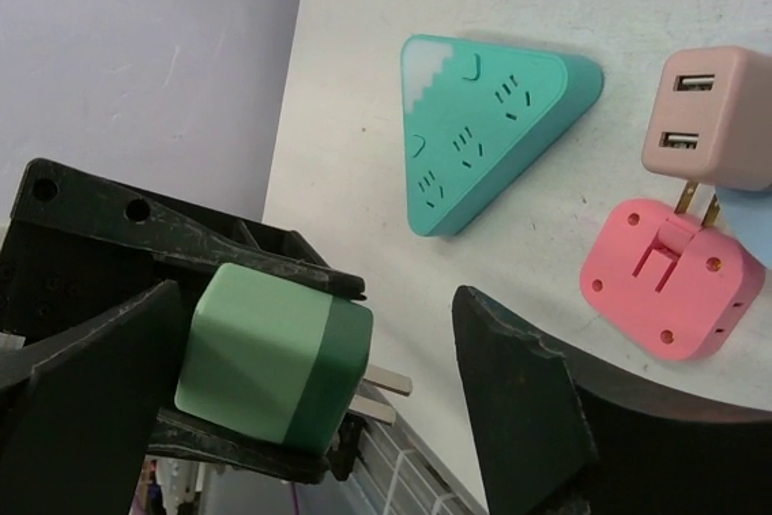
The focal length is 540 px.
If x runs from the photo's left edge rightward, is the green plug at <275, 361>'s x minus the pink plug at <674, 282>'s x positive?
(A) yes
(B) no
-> (B) no
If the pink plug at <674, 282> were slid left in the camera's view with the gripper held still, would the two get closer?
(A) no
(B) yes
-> (B) yes
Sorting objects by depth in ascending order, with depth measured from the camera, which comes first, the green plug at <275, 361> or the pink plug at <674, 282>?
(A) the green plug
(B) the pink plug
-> (A) the green plug
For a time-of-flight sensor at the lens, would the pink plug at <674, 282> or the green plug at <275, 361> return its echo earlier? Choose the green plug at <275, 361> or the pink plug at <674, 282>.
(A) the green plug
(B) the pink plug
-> (A) the green plug
